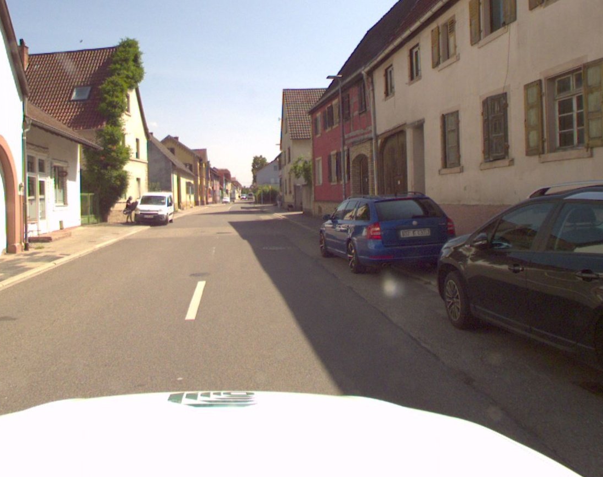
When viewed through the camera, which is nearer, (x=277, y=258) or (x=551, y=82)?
(x=551, y=82)

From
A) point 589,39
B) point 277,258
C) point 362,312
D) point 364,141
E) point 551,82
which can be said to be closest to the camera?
point 362,312

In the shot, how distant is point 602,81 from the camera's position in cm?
927

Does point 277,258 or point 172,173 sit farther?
point 172,173

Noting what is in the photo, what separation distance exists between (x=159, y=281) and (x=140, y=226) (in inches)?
658

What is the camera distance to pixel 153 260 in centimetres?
1200

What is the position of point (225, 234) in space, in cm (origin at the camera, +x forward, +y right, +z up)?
(1938, -293, 15)

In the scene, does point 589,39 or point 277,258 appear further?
point 277,258

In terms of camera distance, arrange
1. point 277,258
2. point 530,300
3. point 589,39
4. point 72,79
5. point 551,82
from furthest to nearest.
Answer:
point 72,79, point 277,258, point 551,82, point 589,39, point 530,300

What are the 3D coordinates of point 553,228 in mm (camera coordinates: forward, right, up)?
(4934, 2031, 108)

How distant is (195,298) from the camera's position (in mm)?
7584

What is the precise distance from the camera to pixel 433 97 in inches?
608

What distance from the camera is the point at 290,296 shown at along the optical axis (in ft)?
25.9

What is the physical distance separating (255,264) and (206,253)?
261 cm

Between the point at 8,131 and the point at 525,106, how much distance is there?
12326 millimetres

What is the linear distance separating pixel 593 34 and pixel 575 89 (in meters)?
1.01

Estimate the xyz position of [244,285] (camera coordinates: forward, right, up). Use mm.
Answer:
(8588, -991, -733)

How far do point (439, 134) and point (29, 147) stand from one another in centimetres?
1341

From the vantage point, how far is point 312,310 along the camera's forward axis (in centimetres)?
707

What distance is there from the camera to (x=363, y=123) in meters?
22.2

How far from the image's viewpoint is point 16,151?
536 inches

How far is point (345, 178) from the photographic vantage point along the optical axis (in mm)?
23885

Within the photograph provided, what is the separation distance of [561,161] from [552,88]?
1388 millimetres
